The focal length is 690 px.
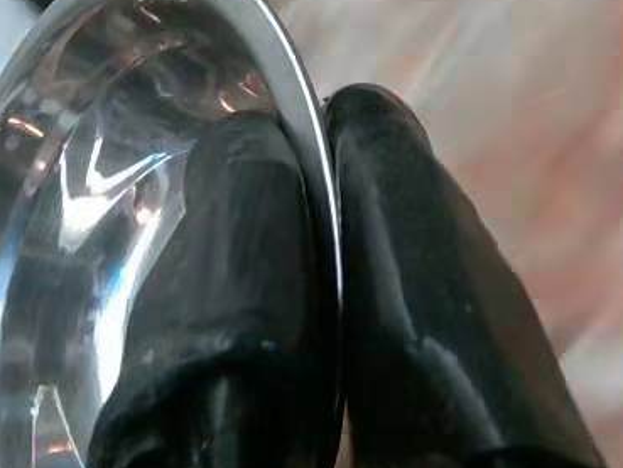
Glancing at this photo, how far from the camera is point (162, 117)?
0.153 meters

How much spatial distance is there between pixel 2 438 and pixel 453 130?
166 millimetres

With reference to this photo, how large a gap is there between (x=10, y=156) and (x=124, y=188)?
33mm

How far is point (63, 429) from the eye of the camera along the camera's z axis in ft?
0.567

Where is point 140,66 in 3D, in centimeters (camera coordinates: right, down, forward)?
(-3.8, -3.7, 14.8)

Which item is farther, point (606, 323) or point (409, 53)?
point (409, 53)

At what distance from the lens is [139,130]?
15.9 cm

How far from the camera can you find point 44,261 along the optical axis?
0.179 m

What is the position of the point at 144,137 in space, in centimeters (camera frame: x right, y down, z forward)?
(-4.0, -2.3, 15.9)

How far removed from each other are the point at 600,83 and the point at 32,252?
171 mm

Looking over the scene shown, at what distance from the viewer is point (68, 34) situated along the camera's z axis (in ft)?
0.487

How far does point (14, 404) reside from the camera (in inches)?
7.01

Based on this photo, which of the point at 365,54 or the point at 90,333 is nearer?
the point at 90,333

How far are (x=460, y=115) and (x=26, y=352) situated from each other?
0.519ft

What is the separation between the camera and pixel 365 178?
0.235ft

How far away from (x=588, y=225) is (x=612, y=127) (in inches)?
1.37

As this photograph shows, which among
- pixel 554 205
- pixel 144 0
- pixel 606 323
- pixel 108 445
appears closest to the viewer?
pixel 108 445

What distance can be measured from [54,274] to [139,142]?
46 mm

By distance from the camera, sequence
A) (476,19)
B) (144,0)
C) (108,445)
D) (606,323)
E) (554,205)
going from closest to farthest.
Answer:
(108,445), (144,0), (606,323), (554,205), (476,19)

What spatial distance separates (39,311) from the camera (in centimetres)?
18.1

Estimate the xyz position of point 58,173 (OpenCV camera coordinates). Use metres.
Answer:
(-0.065, -0.016, 0.173)

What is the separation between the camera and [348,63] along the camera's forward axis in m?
0.321

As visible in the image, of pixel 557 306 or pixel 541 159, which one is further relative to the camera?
pixel 541 159
